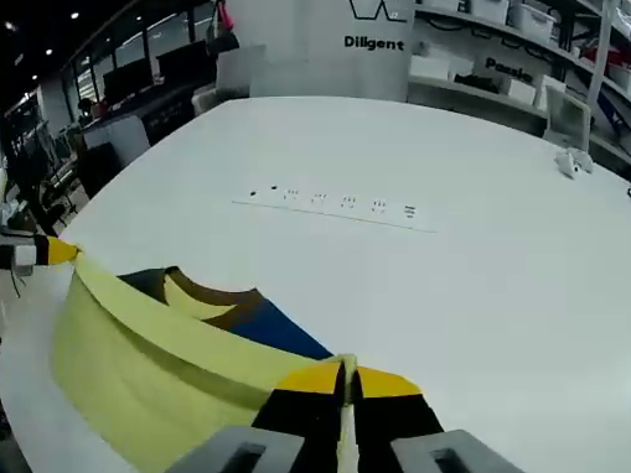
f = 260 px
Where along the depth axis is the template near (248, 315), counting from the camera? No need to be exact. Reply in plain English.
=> About 23 centimetres.
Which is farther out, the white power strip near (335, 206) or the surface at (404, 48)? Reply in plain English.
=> My answer is the surface at (404, 48).
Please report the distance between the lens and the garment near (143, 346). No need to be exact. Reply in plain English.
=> That's 18 centimetres.
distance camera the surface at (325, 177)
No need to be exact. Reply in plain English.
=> The camera is 40 centimetres from the surface at (325, 177).
